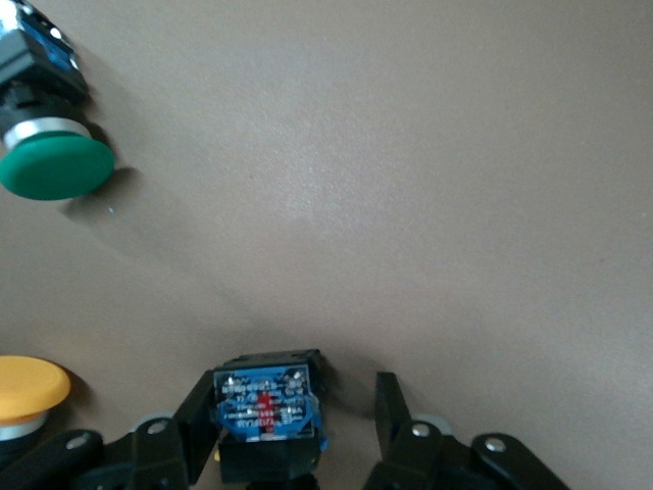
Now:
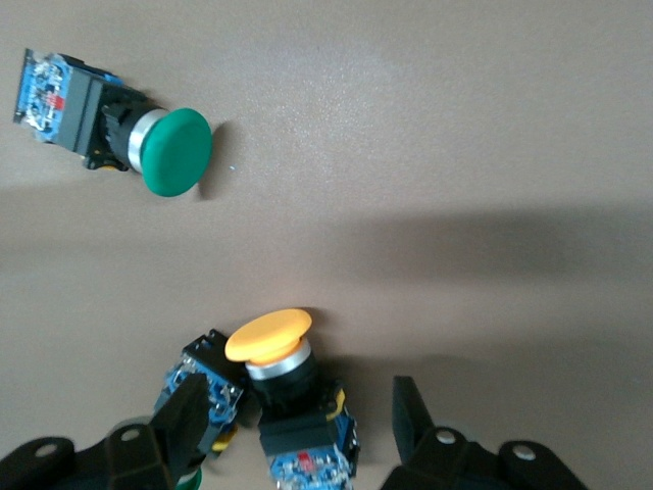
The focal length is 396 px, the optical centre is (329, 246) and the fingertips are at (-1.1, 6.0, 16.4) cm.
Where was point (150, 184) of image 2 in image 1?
[2, 178]
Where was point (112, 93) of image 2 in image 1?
[41, 74]
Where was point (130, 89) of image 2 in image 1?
[70, 80]
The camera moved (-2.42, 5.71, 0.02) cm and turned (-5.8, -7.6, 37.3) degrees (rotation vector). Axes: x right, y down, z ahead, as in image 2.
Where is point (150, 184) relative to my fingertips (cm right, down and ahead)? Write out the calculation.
In image 1: (2, 178)
Lens distortion: small
Corrected for the turn = (2, 178) rotated by (5.8, 7.6, -37.3) degrees = (91, 325)
Parallax in y = 325 − 184 = 141 px
Pixels from centre = 325 − 246 = 79 px
Depth = (focal length × move down − pixels from centre × move ahead) ÷ parallax = (396 × 5.71 − 79 × 0.02) ÷ 141 = (2261.16 − 1.58) ÷ 141 = 2259.58 ÷ 141 = 16.0 cm
Right of the camera = (x − centre x) × depth ÷ focal length = (150 − 329) × 16.0 ÷ 396 = -7.2 cm
Down from the camera = (y − centre y) × depth ÷ focal length = (184 − 246) × 16.0 ÷ 396 = -2.5 cm
From the fingertips = (right, down, depth) − fingertips = (-7.2, -2.5, 16.0) − (-1.1, 6.0, 16.4) = (-6.1, -8.5, -0.4) cm
If I closed now, would that point be between the fingertips? no
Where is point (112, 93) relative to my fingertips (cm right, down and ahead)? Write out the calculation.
In image 1: (41, 74)
Lens distortion: small
Corrected for the turn = (41, 74) rotated by (5.8, 7.6, -37.3) degrees = (54, 229)
Parallax in y = 229 − 93 = 136 px
Pixels from centre = 229 − 246 = -17 px
Depth = (focal length × move down − pixels from centre × move ahead) ÷ parallax = (396 × 5.71 − (-17) × 0.02) ÷ 136 = (2261.16 − (-0.34)) ÷ 136 = 2261.5 ÷ 136 = 16.6 cm
Right of the camera = (x − centre x) × depth ÷ focal length = (112 − 329) × 16.6 ÷ 396 = -9.1 cm
Down from the camera = (y − centre y) × depth ÷ focal length = (93 − 246) × 16.6 ÷ 396 = -6.4 cm
From the fingertips = (right, down, depth) − fingertips = (-9.1, -6.4, 16.6) − (-1.1, 6.0, 16.4) = (-8.0, -12.4, 0.2) cm
If I closed now, would that point be between the fingertips? no
